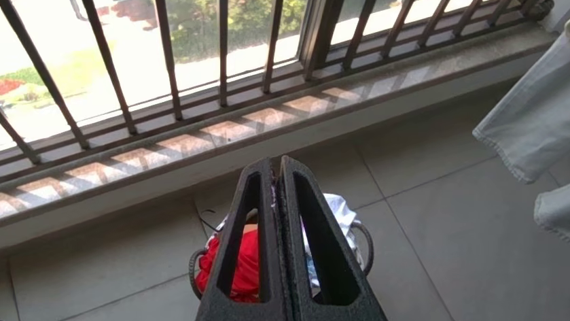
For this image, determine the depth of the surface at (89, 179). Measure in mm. around 1217 millimeters
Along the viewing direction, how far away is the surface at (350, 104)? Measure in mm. around 1494 millimeters
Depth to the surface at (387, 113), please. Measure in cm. around 161.9 centimeters
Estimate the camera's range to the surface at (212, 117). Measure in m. around 1.357 meters
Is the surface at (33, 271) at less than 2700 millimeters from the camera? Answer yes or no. yes
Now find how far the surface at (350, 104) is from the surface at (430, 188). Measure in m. around 0.428 meters
